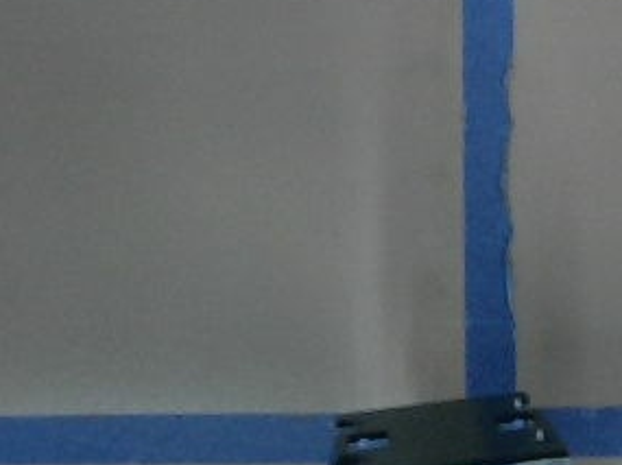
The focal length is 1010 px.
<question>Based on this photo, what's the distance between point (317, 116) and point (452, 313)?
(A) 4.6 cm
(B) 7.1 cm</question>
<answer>A</answer>
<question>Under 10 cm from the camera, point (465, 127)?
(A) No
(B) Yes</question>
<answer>A</answer>
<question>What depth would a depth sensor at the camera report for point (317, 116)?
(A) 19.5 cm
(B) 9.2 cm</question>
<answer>A</answer>
